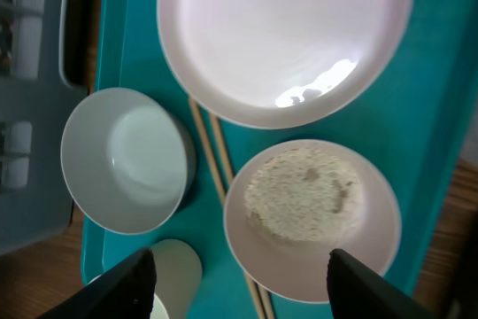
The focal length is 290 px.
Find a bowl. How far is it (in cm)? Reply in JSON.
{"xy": [127, 146], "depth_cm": 27.8}
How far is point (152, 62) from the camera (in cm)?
26.4
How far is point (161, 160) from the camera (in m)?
0.269
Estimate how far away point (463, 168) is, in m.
0.215
